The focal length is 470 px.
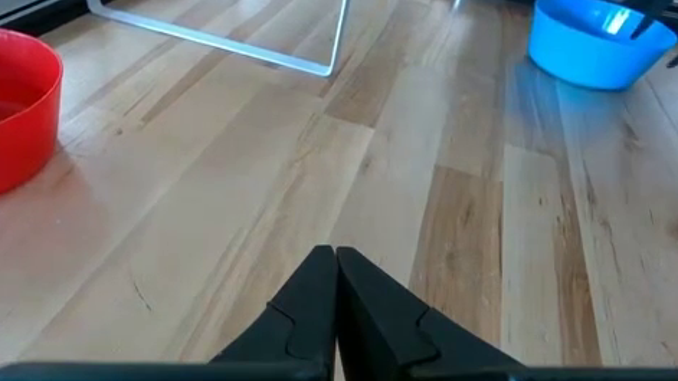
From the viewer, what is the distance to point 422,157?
301 millimetres

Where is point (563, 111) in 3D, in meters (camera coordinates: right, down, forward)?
(0.174, -0.062, 0.381)

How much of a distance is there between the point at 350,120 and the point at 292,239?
0.393 feet

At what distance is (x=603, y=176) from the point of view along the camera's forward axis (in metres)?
0.319

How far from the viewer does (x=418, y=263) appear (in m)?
0.232

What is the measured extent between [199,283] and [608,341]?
184 millimetres

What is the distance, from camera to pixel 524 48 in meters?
0.472

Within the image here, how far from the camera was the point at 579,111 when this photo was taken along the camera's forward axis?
38.6cm

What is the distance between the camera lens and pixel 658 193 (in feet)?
1.035

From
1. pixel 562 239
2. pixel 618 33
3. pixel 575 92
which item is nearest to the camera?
pixel 562 239

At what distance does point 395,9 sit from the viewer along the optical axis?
49.7 cm

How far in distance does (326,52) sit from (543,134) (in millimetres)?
180

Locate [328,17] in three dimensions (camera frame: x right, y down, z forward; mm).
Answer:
(-11, -167, 452)

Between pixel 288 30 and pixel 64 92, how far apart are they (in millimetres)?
199

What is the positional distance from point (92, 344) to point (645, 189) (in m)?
0.331

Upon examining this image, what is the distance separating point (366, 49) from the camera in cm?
41.0

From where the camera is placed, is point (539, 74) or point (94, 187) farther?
point (539, 74)

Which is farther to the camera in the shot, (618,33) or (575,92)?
(618,33)

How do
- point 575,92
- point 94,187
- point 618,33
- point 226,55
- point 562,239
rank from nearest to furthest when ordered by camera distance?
point 94,187
point 562,239
point 226,55
point 575,92
point 618,33

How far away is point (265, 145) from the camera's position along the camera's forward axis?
281 mm

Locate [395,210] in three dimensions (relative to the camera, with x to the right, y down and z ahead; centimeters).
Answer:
(3.0, 1.1, 25.8)

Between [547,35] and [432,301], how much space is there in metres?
0.306

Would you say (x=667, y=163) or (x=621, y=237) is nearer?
(x=621, y=237)
